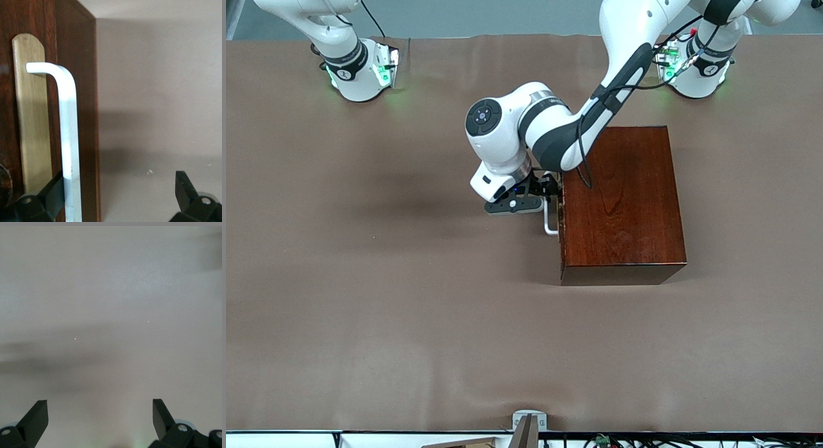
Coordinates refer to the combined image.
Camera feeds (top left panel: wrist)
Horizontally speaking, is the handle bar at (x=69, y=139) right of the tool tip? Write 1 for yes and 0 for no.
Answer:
0
